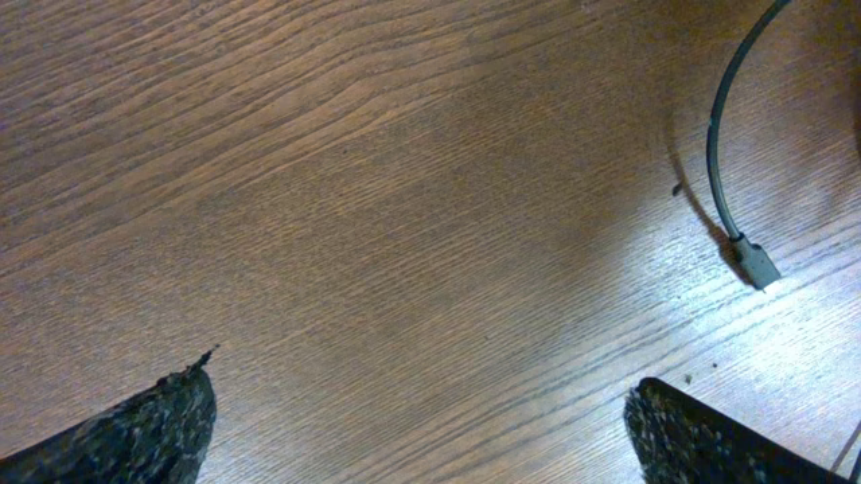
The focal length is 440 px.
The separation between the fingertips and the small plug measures 20 centimeters.
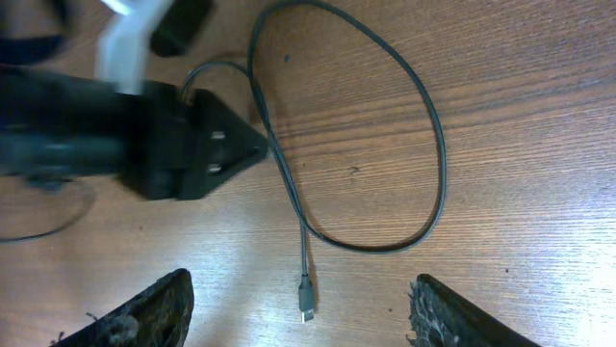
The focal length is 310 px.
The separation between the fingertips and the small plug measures 23 centimeters.
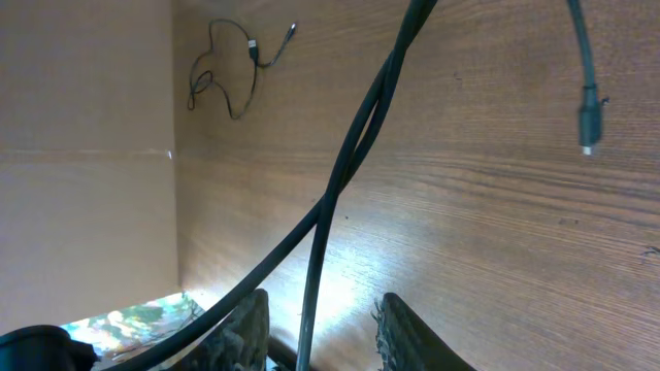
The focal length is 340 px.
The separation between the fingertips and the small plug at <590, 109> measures 27 centimeters.
